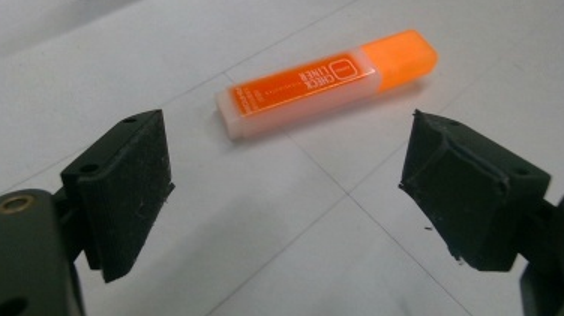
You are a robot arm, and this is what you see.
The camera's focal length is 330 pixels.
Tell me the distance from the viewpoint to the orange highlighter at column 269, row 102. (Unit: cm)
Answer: 14.9 cm
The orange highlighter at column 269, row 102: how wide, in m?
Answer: 0.024 m
